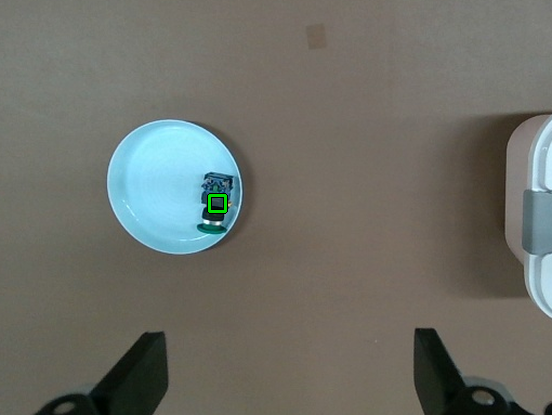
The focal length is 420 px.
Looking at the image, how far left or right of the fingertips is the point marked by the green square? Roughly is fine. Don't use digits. left one hundred twenty-five millimetres
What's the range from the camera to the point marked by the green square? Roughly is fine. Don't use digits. five hundred fifty-one millimetres
